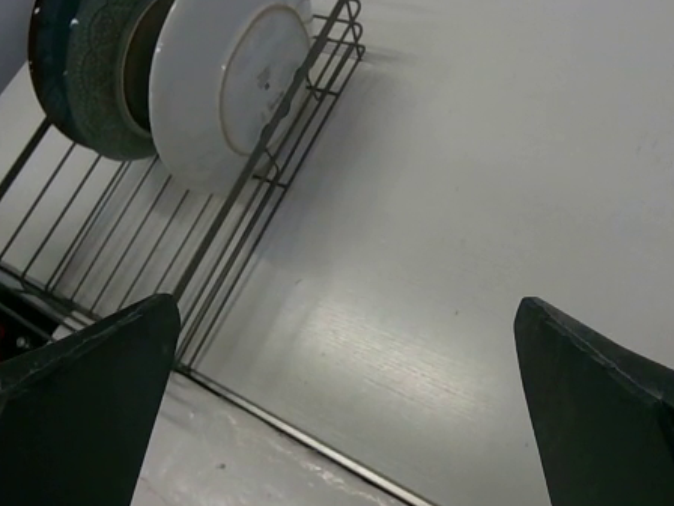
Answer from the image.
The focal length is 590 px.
Operator: depth from camera for point x=148, y=48
Robot: 49.8 cm
Operator: Estimate how far from the lens point x=223, y=6 is.
Robot: 42.5 cm
Operator: depth from camera for point x=227, y=179
Robot: 50.8 cm
Operator: Compare point x=530, y=267 with point x=45, y=419: which one is closer to the camera?
Robot: point x=45, y=419
